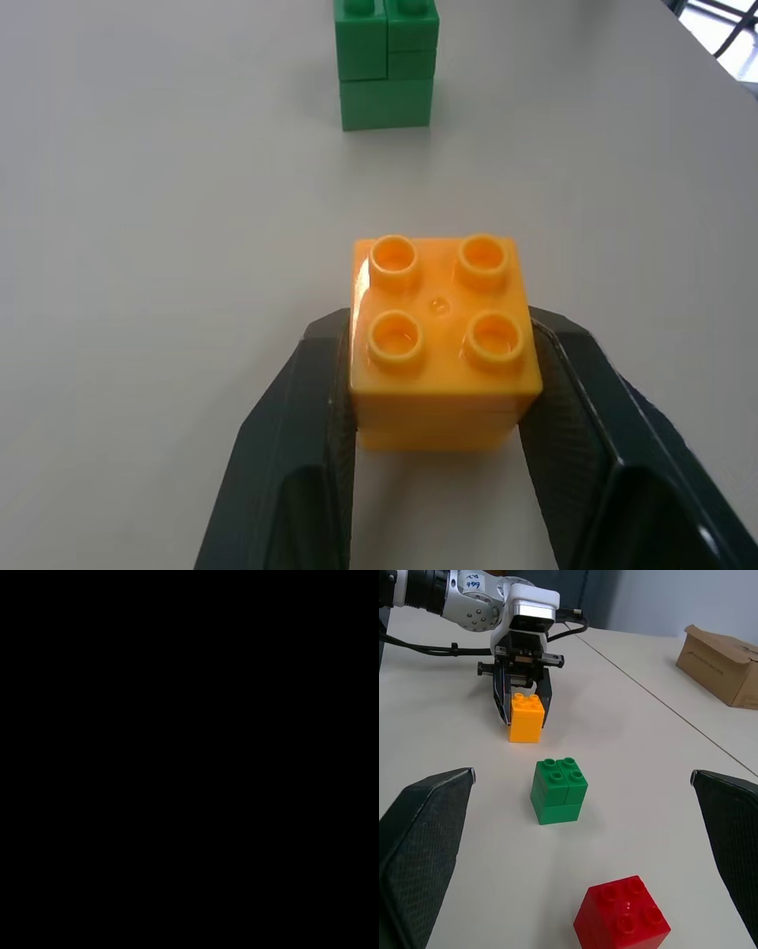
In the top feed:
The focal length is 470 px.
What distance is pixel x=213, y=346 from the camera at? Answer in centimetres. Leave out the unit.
11.4
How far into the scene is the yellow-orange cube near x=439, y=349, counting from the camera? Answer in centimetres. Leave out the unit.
7.7
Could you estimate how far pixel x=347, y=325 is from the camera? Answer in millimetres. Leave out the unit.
87
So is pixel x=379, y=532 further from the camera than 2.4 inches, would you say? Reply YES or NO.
YES
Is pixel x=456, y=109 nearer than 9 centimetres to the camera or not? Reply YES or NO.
NO
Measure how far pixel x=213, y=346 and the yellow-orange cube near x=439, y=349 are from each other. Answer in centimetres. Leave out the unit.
6.2
